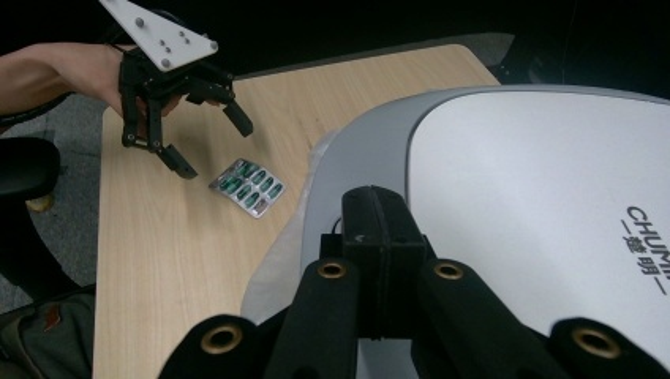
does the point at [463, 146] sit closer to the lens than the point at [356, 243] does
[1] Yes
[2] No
[2] No
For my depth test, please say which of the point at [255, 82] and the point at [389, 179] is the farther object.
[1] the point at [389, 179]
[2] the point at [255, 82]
[2] the point at [255, 82]
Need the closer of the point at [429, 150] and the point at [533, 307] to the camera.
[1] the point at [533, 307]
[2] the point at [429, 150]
[1] the point at [533, 307]
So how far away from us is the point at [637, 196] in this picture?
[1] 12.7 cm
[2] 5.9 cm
[1] 12.7 cm
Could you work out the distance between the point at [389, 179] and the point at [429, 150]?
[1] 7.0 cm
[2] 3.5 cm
[2] 3.5 cm
